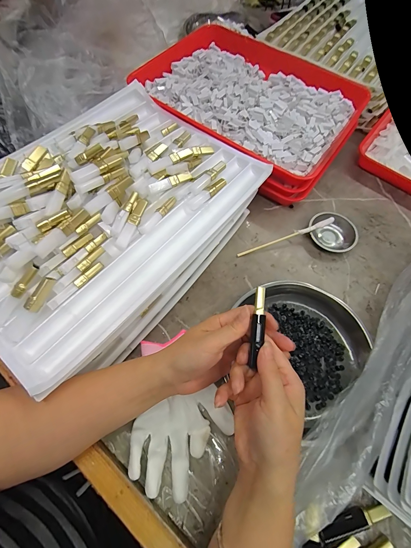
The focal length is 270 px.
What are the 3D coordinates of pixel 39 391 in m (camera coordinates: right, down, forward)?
(-0.156, 0.111, 0.252)

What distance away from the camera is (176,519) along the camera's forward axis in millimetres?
297

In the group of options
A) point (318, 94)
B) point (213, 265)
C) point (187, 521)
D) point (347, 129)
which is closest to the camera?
point (187, 521)

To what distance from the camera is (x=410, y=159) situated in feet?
1.715

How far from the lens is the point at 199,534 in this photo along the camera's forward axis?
11.47 inches

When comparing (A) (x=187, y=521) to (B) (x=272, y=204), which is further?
(B) (x=272, y=204)

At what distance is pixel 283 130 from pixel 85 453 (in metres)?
0.562

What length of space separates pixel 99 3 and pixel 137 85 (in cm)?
14.1

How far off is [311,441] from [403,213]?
0.444 m

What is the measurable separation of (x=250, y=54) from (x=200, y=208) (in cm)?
44.9

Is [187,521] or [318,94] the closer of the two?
[187,521]

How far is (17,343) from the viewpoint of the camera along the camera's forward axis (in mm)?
283

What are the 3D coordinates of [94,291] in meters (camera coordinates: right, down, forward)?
(-0.131, 0.020, 0.315)

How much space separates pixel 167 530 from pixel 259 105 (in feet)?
2.083

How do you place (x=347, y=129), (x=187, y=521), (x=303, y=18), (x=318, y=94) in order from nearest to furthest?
(x=187, y=521)
(x=347, y=129)
(x=318, y=94)
(x=303, y=18)

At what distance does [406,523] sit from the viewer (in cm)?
29.0

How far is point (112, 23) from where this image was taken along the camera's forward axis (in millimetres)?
512

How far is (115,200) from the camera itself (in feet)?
1.176

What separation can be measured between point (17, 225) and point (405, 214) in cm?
62.5

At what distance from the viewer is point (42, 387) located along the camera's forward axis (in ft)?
0.840

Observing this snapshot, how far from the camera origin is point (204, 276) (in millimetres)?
431

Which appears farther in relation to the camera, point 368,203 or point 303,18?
point 303,18

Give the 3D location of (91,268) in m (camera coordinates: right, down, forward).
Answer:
(-0.137, -0.007, 0.322)
